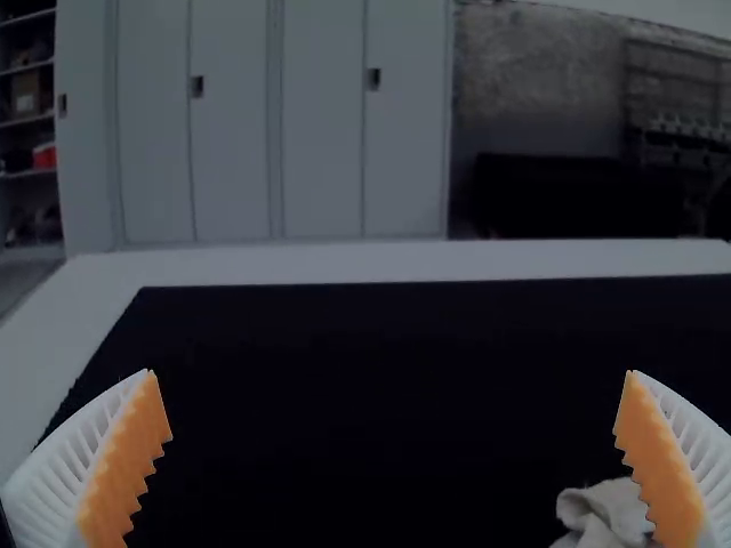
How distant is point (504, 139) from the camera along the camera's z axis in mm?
4020

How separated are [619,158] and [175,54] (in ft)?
9.96

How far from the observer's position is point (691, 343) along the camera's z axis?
0.71 metres

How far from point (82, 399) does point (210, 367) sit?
150 mm

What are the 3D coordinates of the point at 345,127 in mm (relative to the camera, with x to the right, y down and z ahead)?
(-297, -882, 3421)

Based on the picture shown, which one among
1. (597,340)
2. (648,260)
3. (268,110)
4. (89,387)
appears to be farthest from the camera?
(268,110)

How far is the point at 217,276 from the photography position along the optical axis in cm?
95.2

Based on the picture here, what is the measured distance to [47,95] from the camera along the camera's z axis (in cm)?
329.4

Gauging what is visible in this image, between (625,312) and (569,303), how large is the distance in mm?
81

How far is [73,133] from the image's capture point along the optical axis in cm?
294.5

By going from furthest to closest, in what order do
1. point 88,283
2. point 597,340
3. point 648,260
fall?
point 648,260 → point 88,283 → point 597,340

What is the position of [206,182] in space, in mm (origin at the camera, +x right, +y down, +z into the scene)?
(-1111, -596, 3450)

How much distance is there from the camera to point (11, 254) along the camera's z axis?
3.55 metres

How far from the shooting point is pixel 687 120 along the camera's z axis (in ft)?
12.58

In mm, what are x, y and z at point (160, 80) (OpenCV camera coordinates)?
(-1369, -1178, 3206)

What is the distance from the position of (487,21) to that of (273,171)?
169.1cm

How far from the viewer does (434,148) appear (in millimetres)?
3507

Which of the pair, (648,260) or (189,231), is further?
(189,231)

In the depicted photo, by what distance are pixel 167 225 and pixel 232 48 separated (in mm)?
1113

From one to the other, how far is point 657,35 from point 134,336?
4.24 m

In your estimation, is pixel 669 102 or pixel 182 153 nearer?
pixel 182 153

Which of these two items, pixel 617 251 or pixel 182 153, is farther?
pixel 182 153

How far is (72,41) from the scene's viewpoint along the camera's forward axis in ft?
9.00
